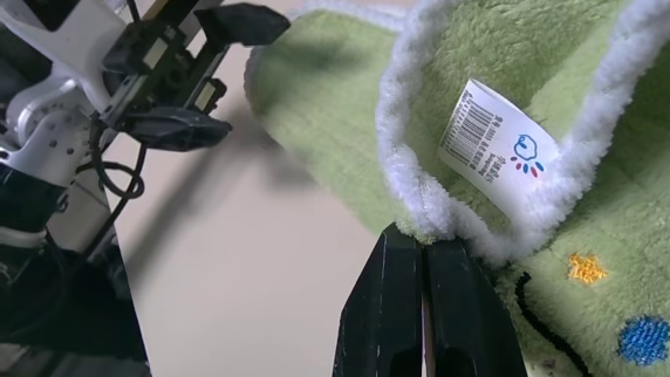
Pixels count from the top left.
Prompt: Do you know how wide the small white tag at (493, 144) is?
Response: I'd say 0.031 m.

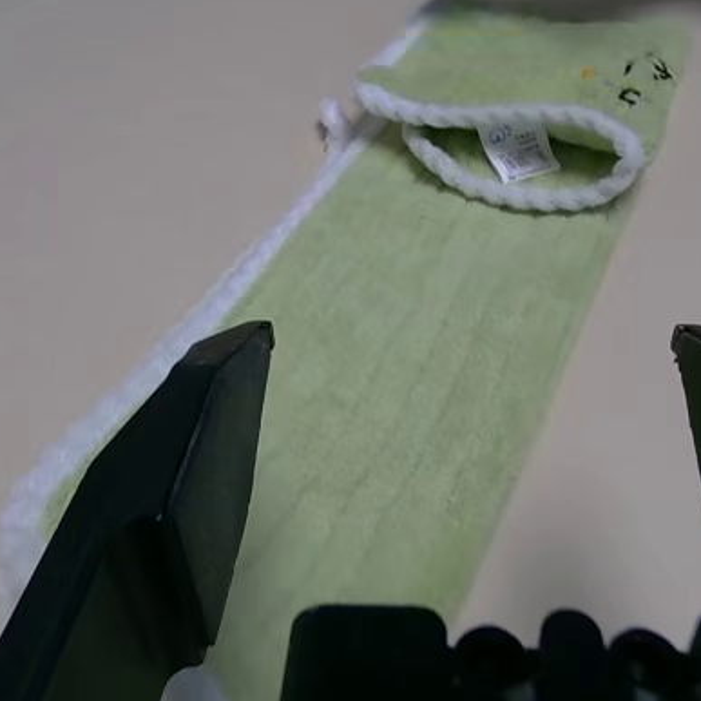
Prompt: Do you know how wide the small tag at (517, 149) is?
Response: I'd say 0.024 m.

